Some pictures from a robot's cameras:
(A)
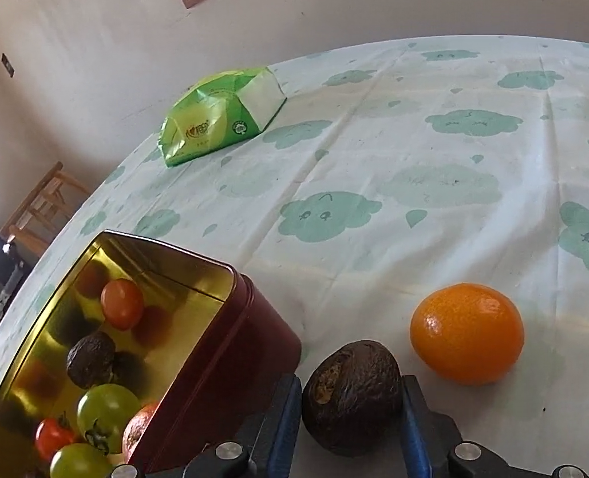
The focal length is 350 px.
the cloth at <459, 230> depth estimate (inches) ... 6.3
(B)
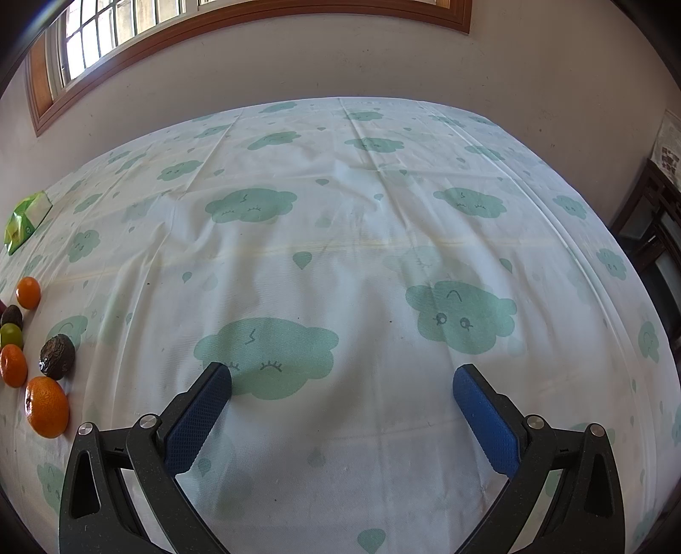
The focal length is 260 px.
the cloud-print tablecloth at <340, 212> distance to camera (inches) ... 7.1
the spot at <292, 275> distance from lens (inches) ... 5.8
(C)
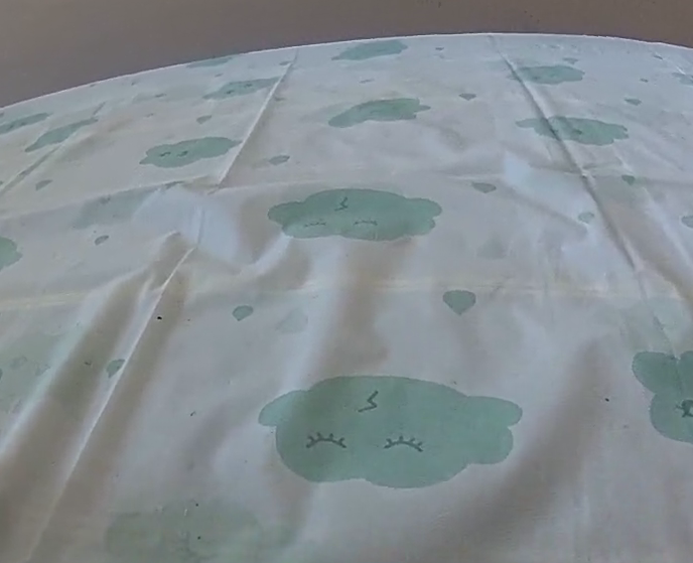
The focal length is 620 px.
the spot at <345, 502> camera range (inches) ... 5.8
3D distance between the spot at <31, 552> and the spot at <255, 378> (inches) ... 3.4
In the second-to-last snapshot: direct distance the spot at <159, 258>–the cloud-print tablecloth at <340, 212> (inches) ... 5.4
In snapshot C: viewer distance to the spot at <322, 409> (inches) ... 6.9
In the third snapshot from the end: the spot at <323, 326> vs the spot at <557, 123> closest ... spot at <323, 326>
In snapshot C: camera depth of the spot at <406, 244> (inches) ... 9.8
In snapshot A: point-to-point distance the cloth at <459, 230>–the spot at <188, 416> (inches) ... 5.7
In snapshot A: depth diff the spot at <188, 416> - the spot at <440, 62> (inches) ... -9.0
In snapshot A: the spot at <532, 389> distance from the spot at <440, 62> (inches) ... 13.9
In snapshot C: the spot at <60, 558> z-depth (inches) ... 5.4
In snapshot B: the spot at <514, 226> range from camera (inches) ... 7.2
